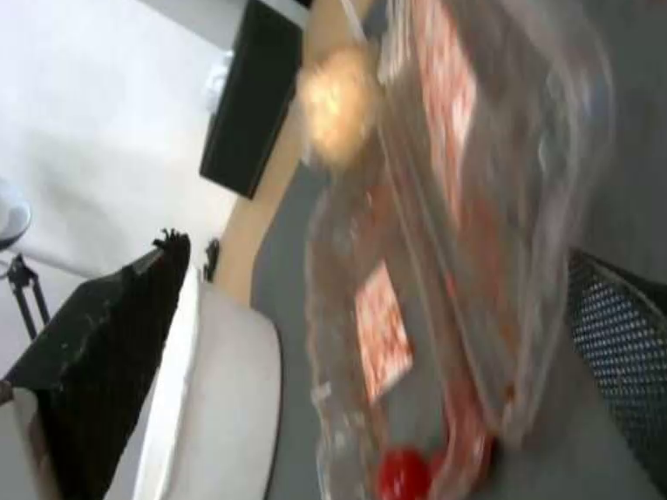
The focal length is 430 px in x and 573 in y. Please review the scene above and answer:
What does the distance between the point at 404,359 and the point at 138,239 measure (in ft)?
2.783

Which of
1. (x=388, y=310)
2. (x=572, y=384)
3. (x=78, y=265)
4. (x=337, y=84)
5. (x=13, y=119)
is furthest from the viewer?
(x=78, y=265)

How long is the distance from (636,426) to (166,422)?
510 millimetres

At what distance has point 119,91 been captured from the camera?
748 millimetres

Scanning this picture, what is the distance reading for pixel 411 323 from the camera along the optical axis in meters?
0.239

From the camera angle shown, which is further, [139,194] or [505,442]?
[139,194]

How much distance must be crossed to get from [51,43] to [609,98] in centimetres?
81.5

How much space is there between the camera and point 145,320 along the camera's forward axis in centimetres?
10.0

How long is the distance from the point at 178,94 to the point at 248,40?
228 millimetres

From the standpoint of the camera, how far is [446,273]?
22.4 centimetres

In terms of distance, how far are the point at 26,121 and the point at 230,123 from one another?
0.424 metres

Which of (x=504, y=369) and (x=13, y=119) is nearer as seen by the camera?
(x=504, y=369)

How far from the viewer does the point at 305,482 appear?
32.2 cm

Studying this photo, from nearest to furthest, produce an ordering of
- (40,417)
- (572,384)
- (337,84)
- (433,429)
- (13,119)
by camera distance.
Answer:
(40,417)
(572,384)
(433,429)
(337,84)
(13,119)

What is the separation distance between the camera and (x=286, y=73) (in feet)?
2.036

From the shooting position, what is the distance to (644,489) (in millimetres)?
129

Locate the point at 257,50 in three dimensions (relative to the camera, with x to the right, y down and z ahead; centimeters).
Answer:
(-10.9, -21.5, 60.1)

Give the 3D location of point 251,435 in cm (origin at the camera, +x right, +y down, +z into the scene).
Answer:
(-6.8, 11.5, 34.9)

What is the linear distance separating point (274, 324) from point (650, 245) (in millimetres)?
372

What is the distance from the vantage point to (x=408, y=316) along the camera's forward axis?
243mm

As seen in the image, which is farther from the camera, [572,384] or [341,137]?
[341,137]

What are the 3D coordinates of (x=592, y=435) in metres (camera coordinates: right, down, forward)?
(0.090, 0.049, 0.147)

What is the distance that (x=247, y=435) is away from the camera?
13.67 inches
